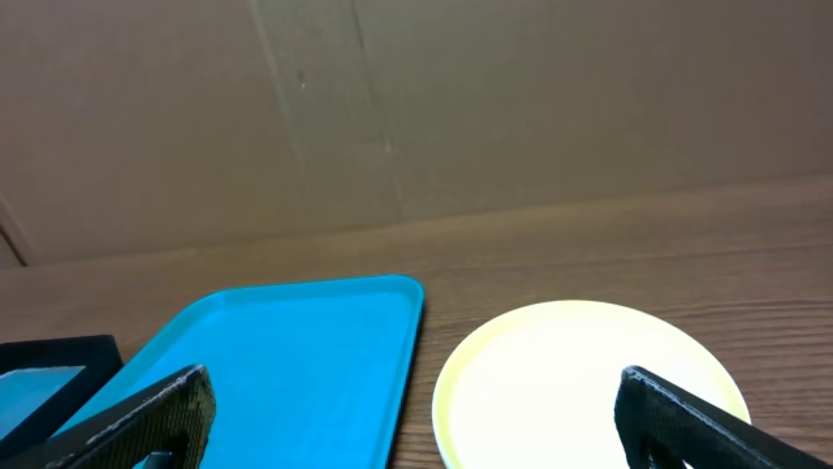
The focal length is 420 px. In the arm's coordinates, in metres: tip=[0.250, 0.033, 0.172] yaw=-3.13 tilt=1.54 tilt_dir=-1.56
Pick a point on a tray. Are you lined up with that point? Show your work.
Tray: pixel (300, 352)
Where the gripper would land if lowered straight down: below the picture
Error right in the picture ≈ -0.150 m
Error up in the picture ≈ 0.245 m
Picture right, in the arm's axes = (cos(yaw), sin(yaw)) = (cos(-3.13), sin(-3.13)) = (-1.000, -0.012)
Picture up, in the arm's axes = (-sin(yaw), cos(yaw)) = (0.012, -1.000)
Move = error right × picture right + error up × picture up = -0.150 × (-1.000, -0.012) + 0.245 × (0.012, -1.000) = (0.153, -0.243) m
Target = tip + move = (0.250, 0.033) + (0.153, -0.243) = (0.403, -0.210) m
Distance to move = √(0.153² + (-0.243)²) = 0.287 m
Lined up (within 0.02 m)? 0.287 ≥ 0.02, so no
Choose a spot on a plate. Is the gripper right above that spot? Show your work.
Plate: pixel (573, 378)
Where the gripper would land if lowered straight down: below the picture
Error right in the picture ≈ 0.082 m
Error up in the picture ≈ 0.157 m
Picture right, in the arm's axes = (cos(yaw), sin(yaw)) = (cos(-3.13), sin(-3.13)) = (-1.000, -0.012)
Picture up, in the arm's axes = (-sin(yaw), cos(yaw)) = (0.012, -1.000)
Move = error right × picture right + error up × picture up = 0.082 × (-1.000, -0.012) + 0.157 × (0.012, -1.000) = (-0.080, -0.158) m
Target = tip + move = (0.250, 0.033) + (-0.080, -0.158) = (0.170, -0.125) m
Distance to move = √((-0.080)² + (-0.158)²) = 0.177 m
Lined up (within 0.02 m)? 0.177 ≥ 0.02, so no
